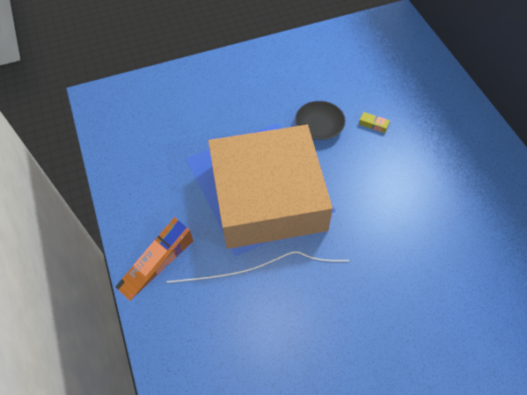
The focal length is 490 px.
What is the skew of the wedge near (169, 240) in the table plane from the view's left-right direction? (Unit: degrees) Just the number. 48
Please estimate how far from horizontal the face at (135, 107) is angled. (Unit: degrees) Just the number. 0
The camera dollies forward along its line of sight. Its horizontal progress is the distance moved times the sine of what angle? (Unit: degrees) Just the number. 32
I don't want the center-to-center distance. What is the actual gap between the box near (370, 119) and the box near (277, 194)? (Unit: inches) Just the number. 5.7
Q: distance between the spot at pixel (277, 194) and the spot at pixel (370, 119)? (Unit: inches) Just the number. 13.2
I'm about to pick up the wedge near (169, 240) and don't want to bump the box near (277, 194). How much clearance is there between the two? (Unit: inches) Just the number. 2.4
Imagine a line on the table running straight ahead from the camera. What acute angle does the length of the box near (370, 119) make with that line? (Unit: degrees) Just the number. 63
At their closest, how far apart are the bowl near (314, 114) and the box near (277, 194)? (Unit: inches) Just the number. 0.8
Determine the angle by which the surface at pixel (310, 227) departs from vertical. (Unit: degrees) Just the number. 0
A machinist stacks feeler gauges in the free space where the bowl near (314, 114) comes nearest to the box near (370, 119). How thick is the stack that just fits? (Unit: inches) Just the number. 1.4
